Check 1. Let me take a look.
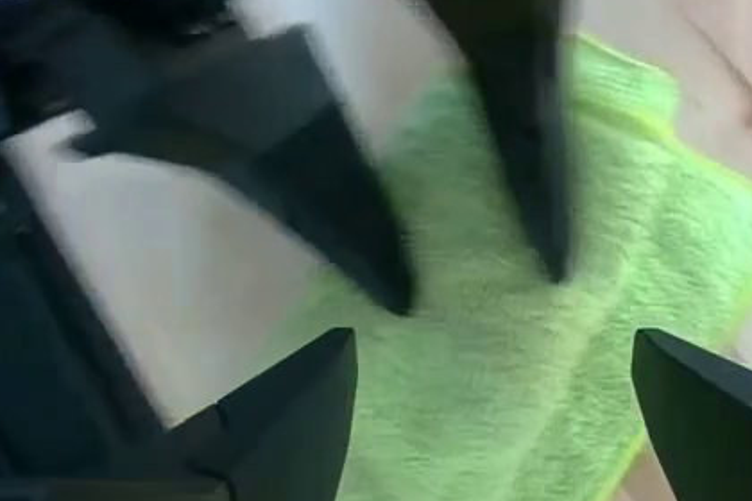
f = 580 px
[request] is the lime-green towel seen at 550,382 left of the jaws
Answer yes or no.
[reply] No
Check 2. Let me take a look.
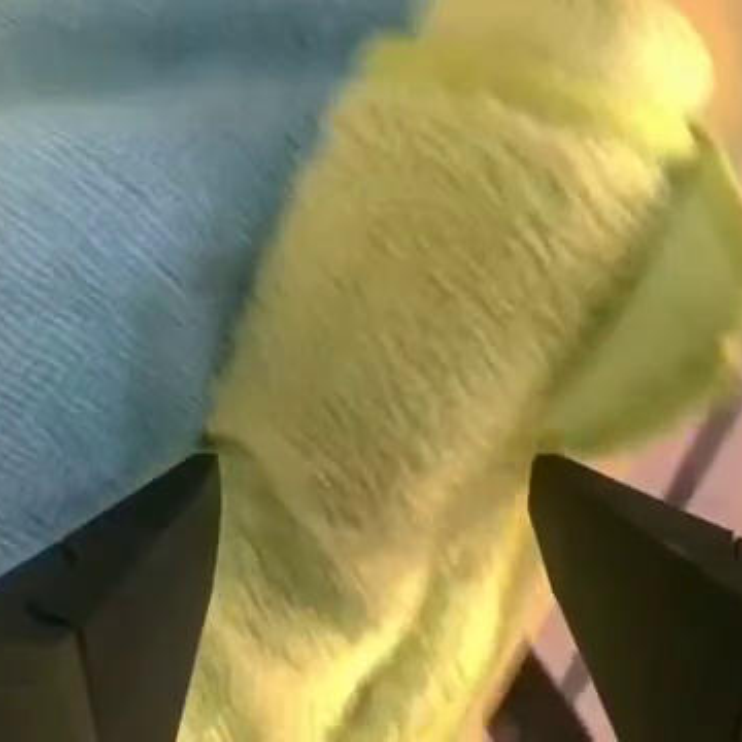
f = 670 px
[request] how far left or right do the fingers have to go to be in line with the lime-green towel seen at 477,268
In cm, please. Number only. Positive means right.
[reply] +1.1
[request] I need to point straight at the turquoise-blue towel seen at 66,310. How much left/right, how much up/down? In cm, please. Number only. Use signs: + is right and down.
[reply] -5.3, -2.8
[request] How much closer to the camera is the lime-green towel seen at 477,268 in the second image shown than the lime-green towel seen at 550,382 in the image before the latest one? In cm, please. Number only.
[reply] 6.0
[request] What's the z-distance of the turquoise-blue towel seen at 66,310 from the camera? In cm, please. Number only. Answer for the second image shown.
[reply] 10.5
